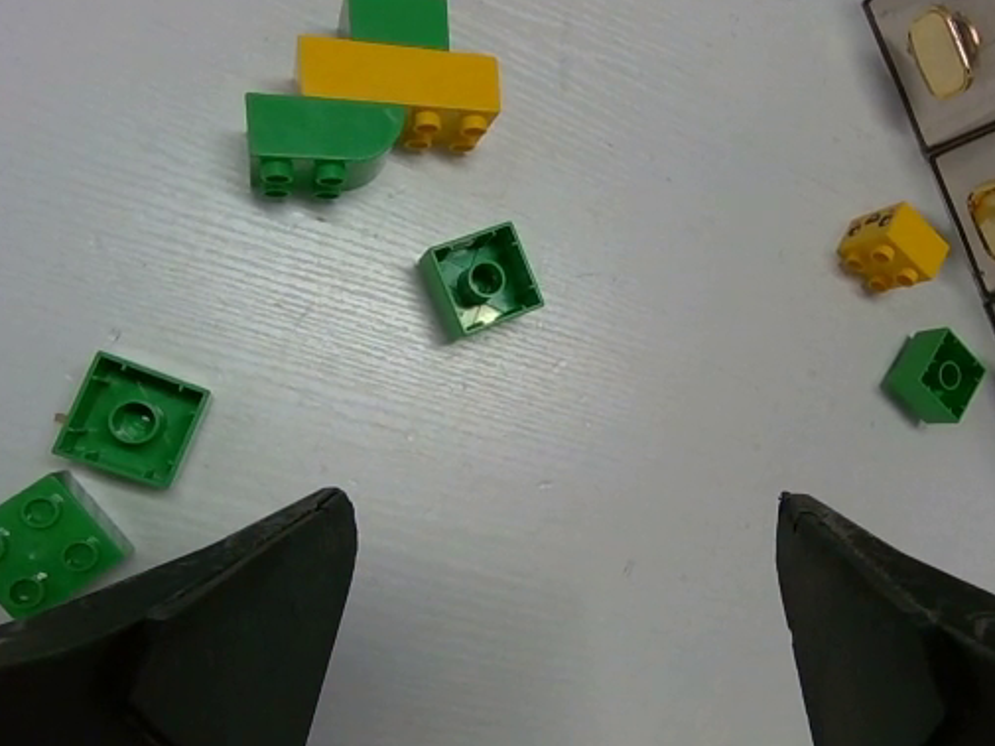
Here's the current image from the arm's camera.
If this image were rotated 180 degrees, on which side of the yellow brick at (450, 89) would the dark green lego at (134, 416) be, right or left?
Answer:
Right
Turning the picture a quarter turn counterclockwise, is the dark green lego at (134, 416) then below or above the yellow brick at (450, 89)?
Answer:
Below
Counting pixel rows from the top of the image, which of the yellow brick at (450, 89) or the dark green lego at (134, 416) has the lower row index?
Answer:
The yellow brick
